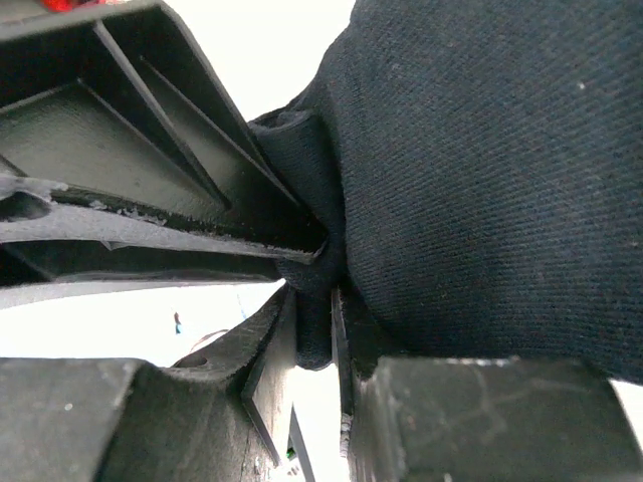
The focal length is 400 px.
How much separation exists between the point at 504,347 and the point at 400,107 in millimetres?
58

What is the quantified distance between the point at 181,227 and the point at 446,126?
63mm

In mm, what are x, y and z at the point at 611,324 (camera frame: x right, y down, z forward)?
(46, 14, 63)

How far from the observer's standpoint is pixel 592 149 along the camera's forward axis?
6.0 centimetres

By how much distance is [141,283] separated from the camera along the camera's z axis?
0.114 m

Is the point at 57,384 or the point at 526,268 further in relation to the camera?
the point at 526,268

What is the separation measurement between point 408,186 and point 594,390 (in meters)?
0.067

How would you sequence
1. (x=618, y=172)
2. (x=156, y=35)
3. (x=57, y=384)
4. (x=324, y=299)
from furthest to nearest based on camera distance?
(x=324, y=299) → (x=156, y=35) → (x=618, y=172) → (x=57, y=384)

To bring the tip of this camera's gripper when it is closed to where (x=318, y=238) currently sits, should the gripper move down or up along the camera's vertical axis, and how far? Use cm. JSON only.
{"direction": "up", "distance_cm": 1.9}

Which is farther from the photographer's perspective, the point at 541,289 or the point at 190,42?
the point at 190,42

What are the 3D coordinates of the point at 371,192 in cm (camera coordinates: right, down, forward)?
(1.1, -1.2, 10.6)

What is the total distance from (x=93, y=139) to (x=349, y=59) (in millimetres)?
63

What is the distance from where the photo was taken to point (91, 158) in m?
0.085

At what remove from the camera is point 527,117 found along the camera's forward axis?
0.067 m

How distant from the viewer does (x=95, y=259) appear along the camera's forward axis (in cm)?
10.6

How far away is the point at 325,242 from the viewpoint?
0.126 m

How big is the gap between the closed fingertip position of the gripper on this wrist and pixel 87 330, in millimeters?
928

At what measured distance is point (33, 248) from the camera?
9.8 centimetres

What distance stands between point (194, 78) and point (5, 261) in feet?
0.216

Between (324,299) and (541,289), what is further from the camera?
(324,299)

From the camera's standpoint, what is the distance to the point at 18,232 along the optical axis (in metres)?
0.078

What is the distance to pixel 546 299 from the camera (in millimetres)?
73

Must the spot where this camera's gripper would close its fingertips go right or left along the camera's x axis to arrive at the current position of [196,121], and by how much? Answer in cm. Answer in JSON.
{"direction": "left", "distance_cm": 3.2}

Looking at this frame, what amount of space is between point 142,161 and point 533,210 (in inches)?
3.37

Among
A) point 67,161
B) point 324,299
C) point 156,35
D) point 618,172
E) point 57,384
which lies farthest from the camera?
point 324,299

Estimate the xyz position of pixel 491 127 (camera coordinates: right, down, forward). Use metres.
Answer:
(0.030, -0.021, 0.074)

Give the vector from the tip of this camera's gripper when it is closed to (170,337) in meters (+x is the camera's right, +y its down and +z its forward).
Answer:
(-0.308, 0.176, 0.623)
